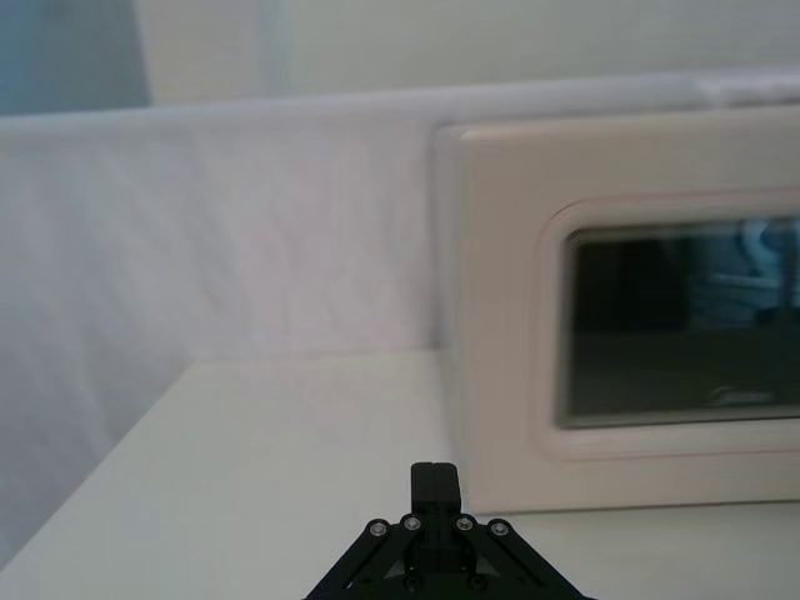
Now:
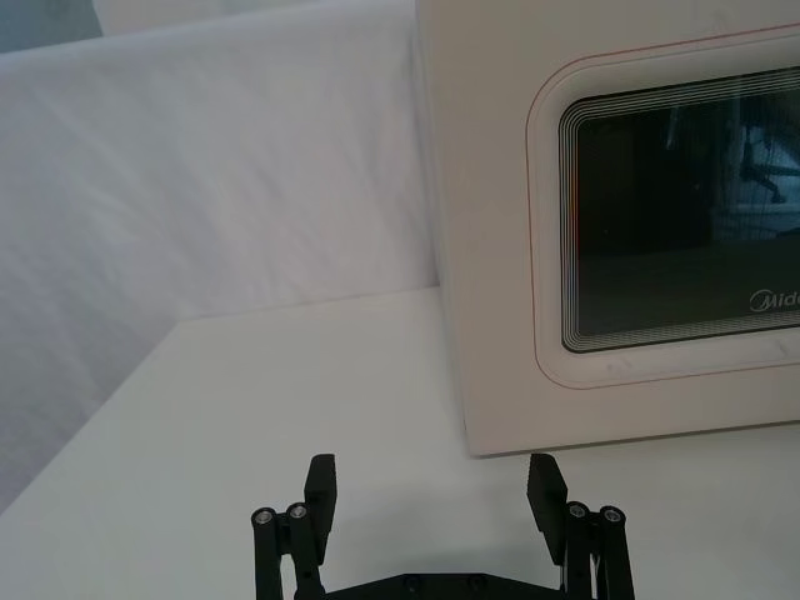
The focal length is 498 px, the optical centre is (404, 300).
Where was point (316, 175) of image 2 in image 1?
[335, 240]
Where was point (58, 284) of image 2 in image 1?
[81, 320]
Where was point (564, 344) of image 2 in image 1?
[556, 422]
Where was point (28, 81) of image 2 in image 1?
[86, 140]
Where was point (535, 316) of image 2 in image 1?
[533, 397]
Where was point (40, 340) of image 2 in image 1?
[55, 371]
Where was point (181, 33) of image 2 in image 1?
[229, 109]
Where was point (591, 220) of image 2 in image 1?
[584, 322]
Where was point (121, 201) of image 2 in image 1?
[153, 250]
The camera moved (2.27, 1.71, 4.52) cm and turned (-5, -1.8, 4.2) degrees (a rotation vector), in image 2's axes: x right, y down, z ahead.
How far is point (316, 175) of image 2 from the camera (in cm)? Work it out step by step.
Match in image 1: (335, 240)
Lens distortion: small
With the camera's turn undone = (335, 240) rotated by (5, 1.8, -4.2) degrees = (344, 200)
Shift in x = 344 − 316 = 28 px
Pixels from centre = 344 − 404 = -60 px
Depth = (focal length × move right − pixels from centre × move ahead) / shift = (498 × 2.27 − (-60) × 4.52) / 28 = (1130.46 − (-271.2)) / 28 = 1401.66 / 28 = 50.1 cm
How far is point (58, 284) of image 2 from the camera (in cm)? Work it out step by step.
Match in image 1: (81, 320)
Lens distortion: small
With the camera's turn undone = (81, 320) rotated by (5, 1.8, -4.2) degrees = (104, 299)
Shift in x = 104 − 58 = 46 px
Pixels from centre = 104 − 404 = -300 px
Depth = (focal length × move right − pixels from centre × move ahead) / shift = (498 × 2.27 − (-300) × 4.52) / 46 = (1130.46 − (-1356)) / 46 = 2486.46 / 46 = 54.1 cm
